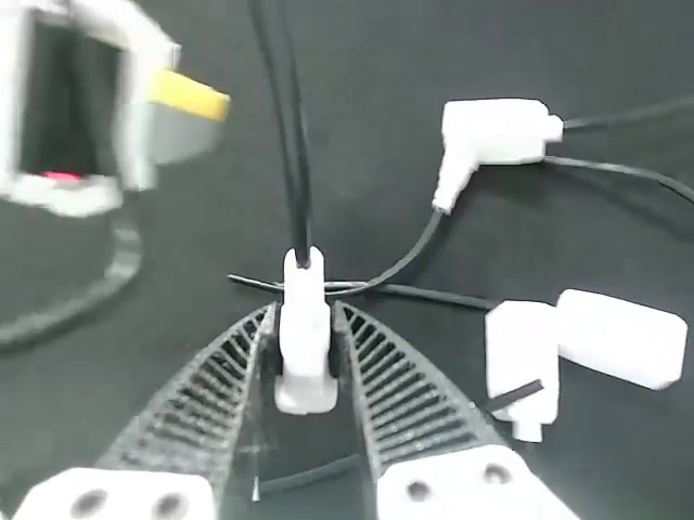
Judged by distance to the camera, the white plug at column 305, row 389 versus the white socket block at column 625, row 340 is closer.
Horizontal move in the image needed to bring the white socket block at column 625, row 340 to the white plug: left.
